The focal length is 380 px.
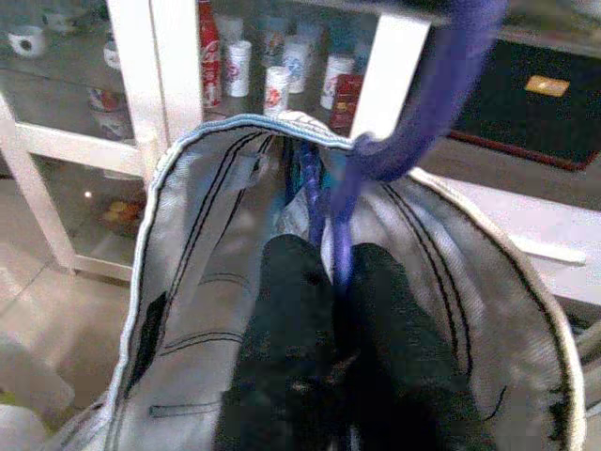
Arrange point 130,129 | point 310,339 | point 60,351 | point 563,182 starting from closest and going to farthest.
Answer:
point 310,339 → point 563,182 → point 130,129 → point 60,351

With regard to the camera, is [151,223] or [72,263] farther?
[72,263]

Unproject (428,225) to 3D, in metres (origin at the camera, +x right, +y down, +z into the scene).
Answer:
(0.034, 0.001, 0.102)

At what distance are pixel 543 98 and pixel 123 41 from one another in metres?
0.582

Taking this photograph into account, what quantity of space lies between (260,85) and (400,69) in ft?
0.810

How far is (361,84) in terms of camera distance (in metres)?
0.549

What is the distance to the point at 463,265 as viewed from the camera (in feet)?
0.329

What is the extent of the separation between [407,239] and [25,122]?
0.816 m

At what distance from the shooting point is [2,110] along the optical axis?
0.664m

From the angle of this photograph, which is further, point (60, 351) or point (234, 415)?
point (60, 351)

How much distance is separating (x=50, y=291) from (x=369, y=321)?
1.101 m

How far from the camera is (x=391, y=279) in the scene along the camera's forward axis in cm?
7.3

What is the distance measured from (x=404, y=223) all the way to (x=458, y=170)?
0.500 metres

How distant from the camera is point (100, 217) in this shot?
90.4cm

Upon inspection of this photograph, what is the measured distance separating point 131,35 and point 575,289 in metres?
0.824

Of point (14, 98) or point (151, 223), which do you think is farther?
point (14, 98)

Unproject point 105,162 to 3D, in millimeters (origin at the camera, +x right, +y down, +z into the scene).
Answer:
(-360, -111, 695)

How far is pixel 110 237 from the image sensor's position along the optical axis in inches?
37.41

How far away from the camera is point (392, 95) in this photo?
501 mm

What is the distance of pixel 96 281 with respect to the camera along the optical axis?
969 millimetres

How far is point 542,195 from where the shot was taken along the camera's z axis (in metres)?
0.558

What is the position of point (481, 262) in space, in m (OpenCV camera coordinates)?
(0.046, 0.010, 0.096)

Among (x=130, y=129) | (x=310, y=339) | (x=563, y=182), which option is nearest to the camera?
(x=310, y=339)
